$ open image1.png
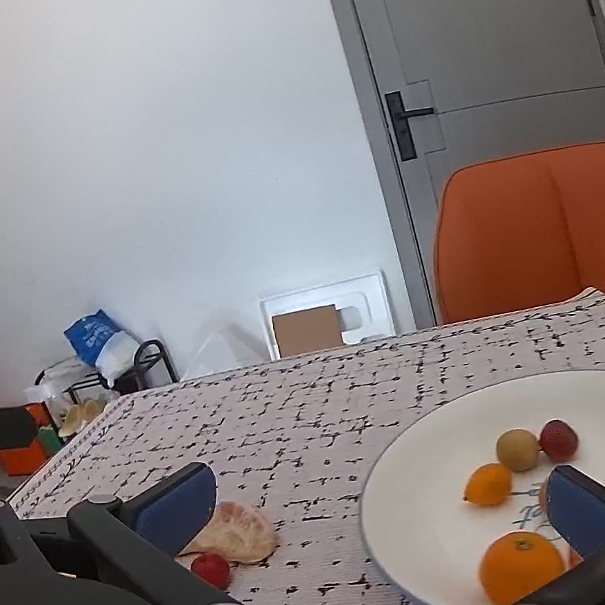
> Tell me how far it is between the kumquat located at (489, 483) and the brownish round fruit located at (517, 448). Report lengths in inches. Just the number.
1.3
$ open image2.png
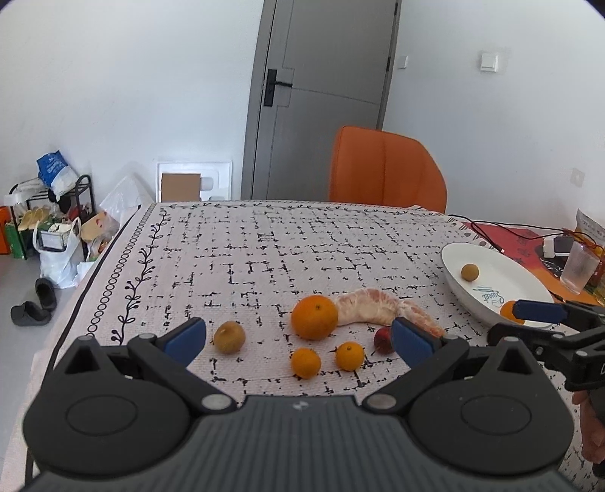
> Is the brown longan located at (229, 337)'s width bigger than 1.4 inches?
No
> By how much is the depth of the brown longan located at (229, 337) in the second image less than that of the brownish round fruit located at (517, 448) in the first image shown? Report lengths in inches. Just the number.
3.3
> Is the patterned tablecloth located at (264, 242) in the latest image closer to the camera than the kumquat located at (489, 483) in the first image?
No
